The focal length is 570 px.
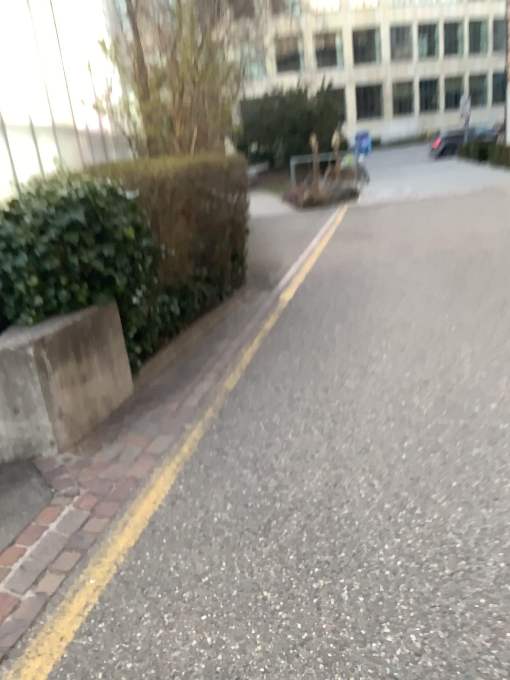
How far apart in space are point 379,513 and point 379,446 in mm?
514

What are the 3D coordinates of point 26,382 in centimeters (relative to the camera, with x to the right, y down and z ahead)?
(-120, 26, 301)

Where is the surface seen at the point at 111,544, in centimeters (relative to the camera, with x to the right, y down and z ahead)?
(-57, 85, 230)

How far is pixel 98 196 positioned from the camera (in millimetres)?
3463

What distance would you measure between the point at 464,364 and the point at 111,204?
2380 mm

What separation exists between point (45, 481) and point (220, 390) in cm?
125

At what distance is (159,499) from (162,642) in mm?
819

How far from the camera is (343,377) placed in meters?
3.59

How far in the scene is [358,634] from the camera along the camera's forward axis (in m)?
1.72

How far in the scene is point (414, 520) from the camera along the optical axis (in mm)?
2172

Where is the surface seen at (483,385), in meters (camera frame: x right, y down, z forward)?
(1.28, 0.29, 3.17)

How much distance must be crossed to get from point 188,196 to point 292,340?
4.64 feet

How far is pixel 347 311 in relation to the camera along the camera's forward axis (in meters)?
4.86

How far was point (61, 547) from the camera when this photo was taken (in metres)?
2.31

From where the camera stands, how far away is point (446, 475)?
7.93 ft

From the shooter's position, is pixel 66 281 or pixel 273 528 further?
pixel 66 281

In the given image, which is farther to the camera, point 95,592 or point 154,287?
point 154,287

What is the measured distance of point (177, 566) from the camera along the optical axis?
83.5 inches

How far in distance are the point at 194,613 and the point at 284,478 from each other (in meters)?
0.83

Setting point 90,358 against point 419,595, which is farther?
point 90,358

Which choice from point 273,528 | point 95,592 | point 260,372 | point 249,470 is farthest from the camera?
point 260,372

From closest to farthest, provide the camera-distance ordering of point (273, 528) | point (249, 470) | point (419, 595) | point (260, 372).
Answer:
point (419, 595), point (273, 528), point (249, 470), point (260, 372)

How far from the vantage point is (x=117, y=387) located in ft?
11.8
